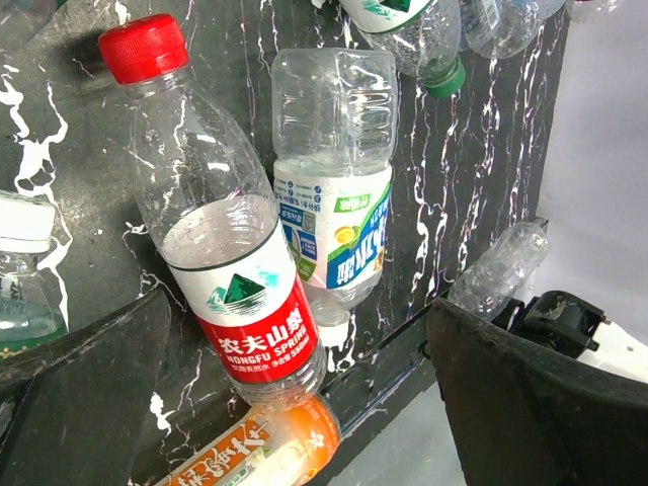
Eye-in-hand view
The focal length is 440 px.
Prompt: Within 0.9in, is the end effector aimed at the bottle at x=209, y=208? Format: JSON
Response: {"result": false}

